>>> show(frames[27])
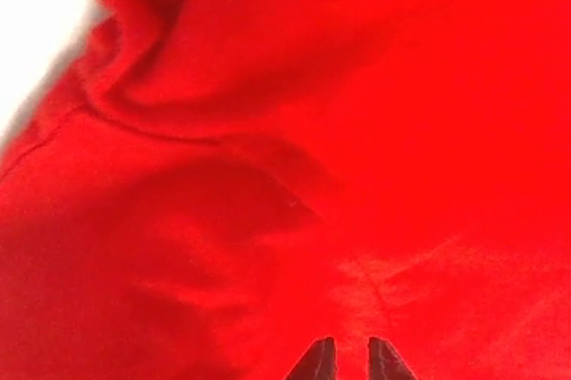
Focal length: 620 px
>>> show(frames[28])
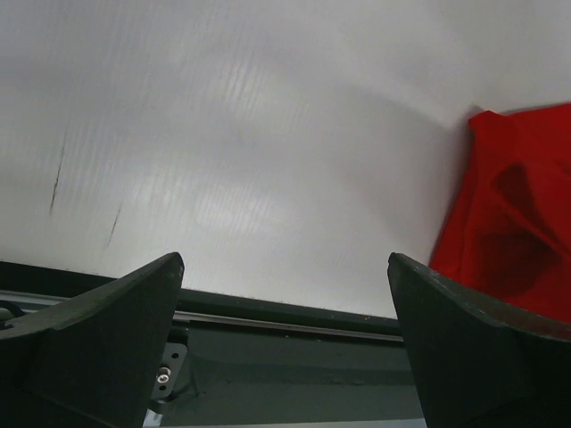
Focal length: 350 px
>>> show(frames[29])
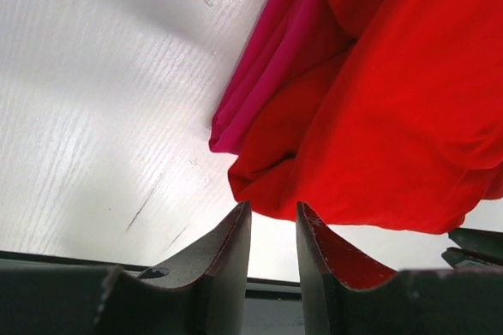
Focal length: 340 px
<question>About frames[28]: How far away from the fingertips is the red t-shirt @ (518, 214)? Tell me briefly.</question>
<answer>Distance from the fingertips to the red t-shirt @ (518, 214): 25.7cm.</answer>
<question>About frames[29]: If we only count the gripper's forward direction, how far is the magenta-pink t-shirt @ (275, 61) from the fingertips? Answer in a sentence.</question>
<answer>Depth-wise, along the approach, the magenta-pink t-shirt @ (275, 61) lies in front of the fingers by 5.8cm.</answer>
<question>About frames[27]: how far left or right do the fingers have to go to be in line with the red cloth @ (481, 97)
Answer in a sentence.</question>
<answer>The off-center distance of the red cloth @ (481, 97) from the gripper centerline is 3.2cm to the right.</answer>
